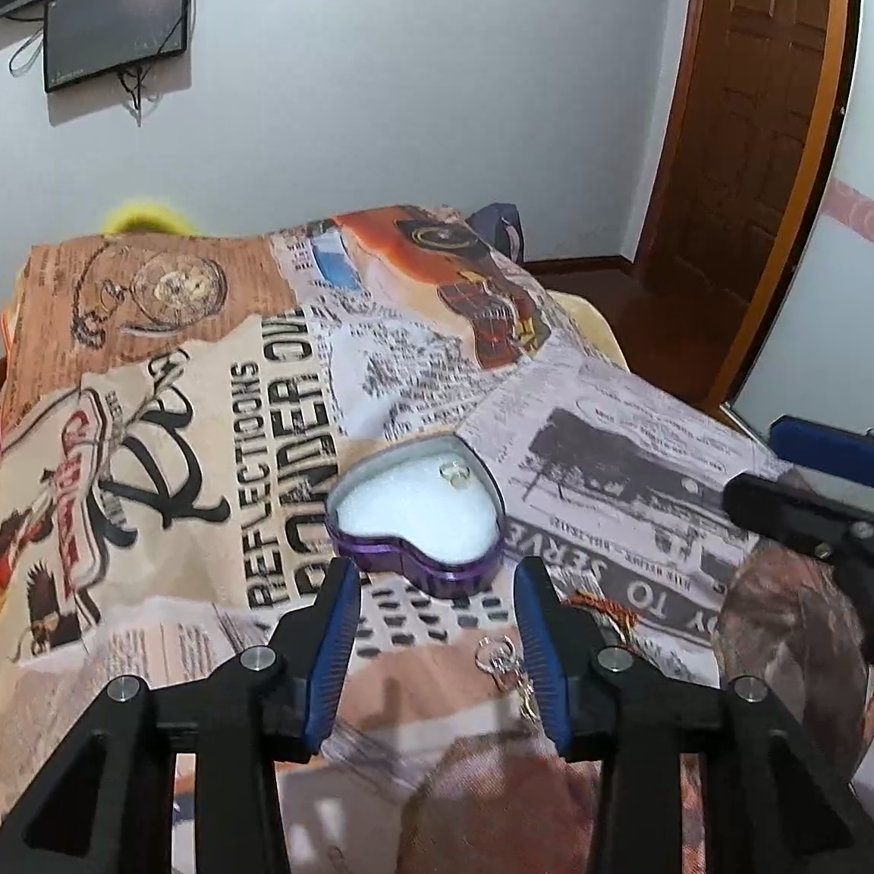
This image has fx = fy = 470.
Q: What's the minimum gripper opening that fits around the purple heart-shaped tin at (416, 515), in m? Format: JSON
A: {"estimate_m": 0.100}
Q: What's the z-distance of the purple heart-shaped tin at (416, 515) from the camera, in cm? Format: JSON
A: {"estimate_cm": 25.9}
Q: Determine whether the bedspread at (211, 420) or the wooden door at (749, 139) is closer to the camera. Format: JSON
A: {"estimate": "bedspread"}
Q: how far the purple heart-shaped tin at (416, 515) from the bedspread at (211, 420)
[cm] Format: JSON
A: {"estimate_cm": 17.4}
